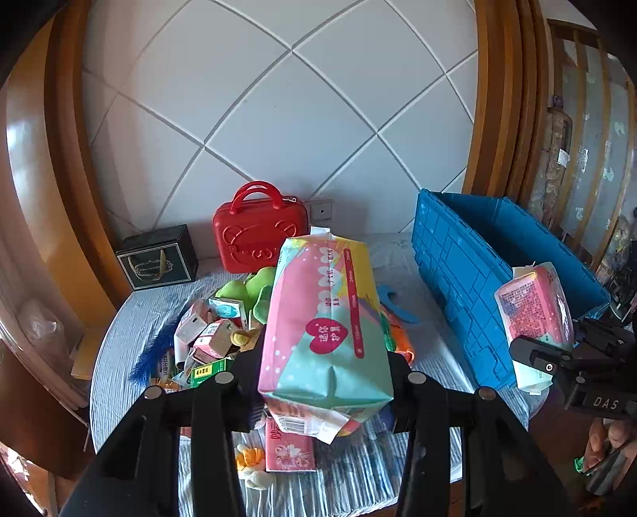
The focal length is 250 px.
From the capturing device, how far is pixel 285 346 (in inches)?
3.11

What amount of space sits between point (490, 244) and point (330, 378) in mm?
996

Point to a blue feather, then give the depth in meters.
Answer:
(151, 354), 0.514 meters

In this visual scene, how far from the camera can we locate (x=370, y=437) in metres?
0.413

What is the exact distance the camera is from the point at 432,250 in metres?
0.636

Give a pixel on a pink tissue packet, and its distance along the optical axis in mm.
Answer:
[291,449], 357 mm

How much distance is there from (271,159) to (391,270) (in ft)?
1.858

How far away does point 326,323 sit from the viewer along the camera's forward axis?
0.083 metres

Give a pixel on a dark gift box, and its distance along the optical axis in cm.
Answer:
(159, 259), 69.8 cm

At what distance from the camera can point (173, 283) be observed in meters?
0.774

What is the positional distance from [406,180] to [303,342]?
3.216ft

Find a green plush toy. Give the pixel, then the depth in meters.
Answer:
(247, 290), 0.610 meters

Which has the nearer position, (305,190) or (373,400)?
(373,400)

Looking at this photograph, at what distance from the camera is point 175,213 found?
2.534 feet

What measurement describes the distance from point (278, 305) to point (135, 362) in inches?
28.08

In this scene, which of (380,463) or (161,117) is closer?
(380,463)

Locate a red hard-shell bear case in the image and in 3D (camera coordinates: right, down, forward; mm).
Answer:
(259, 231), at (-176, -113, 715)

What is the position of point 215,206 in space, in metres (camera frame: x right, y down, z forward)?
(-0.366, -0.221, 0.802)

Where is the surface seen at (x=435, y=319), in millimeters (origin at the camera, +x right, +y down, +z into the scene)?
(352, 150, 662)

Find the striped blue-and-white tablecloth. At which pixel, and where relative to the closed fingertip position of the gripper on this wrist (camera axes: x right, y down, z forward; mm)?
[127,318], offset (-652, 137, 511)

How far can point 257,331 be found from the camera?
48.9 centimetres

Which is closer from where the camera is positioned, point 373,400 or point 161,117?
point 373,400

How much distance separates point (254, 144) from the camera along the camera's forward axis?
70.7 centimetres
